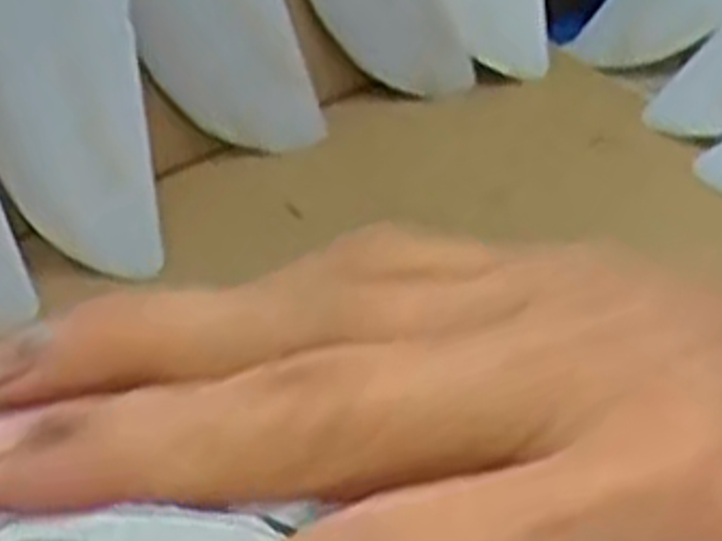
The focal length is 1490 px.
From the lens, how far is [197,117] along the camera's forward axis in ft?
2.255

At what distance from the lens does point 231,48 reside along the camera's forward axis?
68.2cm

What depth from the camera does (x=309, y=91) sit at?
2.305 feet

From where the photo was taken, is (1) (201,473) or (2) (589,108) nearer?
(1) (201,473)

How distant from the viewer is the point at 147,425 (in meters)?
0.203

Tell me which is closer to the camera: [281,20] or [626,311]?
[626,311]

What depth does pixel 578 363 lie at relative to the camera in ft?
0.659

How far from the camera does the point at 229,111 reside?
0.688 m

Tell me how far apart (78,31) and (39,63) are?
0.071 feet

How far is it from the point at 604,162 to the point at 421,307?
1.684ft

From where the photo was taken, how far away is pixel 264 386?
0.204 m

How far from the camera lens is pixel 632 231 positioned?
70.5 cm

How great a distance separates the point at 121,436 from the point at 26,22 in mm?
452

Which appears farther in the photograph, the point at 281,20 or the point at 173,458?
the point at 281,20

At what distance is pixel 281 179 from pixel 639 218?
0.556ft

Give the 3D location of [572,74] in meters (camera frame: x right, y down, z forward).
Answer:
(0.106, -0.099, 0.747)

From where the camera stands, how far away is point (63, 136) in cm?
63.2

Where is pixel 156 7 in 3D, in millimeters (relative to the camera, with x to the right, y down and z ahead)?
(-92, -119, 665)

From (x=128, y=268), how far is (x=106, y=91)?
0.253 ft

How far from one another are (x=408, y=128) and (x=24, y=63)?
0.192m

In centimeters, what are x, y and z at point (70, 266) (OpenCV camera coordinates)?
(-12.6, -0.2, 64.3)
